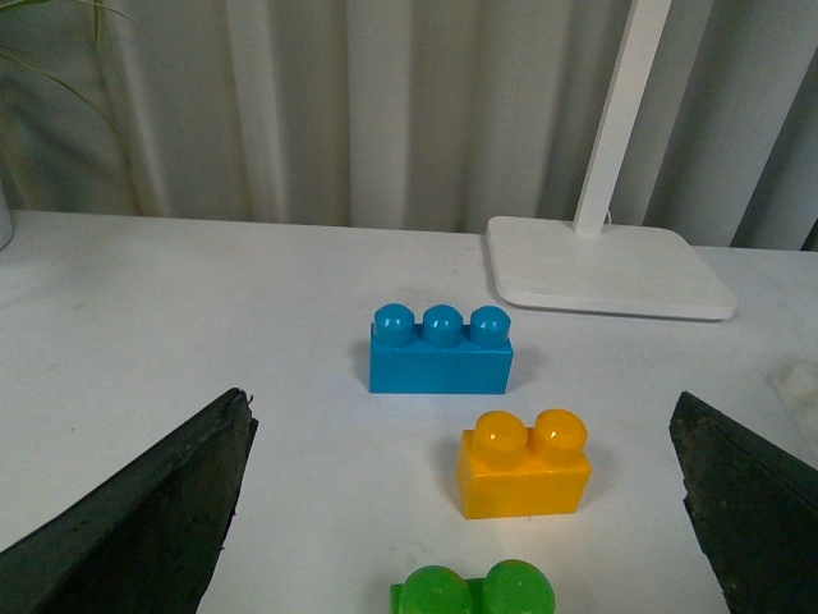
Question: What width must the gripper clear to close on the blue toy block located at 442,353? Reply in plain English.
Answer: 0.063 meters wide.

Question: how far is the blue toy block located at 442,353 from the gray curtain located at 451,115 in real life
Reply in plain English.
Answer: Roughly 0.372 meters in a straight line.

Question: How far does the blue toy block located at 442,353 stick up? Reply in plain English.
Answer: I'd say 0.060 meters.

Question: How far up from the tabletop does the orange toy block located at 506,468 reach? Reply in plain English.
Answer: It stands 0.059 meters high.

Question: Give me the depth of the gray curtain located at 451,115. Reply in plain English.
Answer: About 0.601 meters.

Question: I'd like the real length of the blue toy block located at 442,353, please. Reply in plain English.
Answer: My estimate is 0.094 meters.

